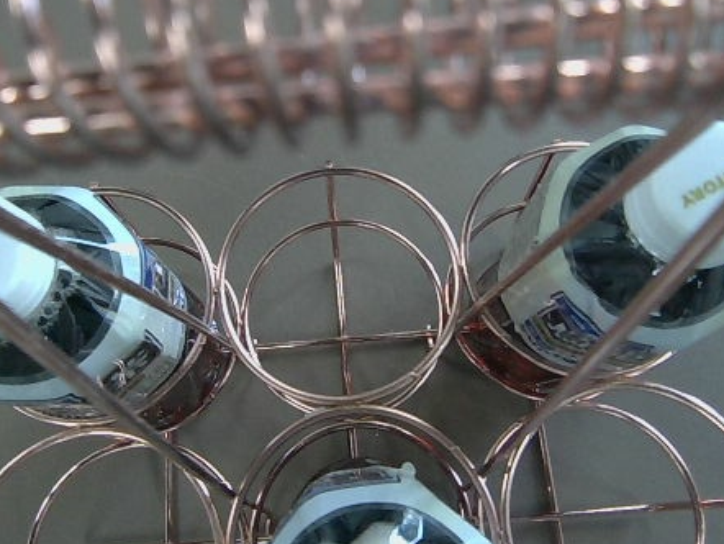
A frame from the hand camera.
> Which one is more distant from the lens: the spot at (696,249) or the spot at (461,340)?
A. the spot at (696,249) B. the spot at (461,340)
B
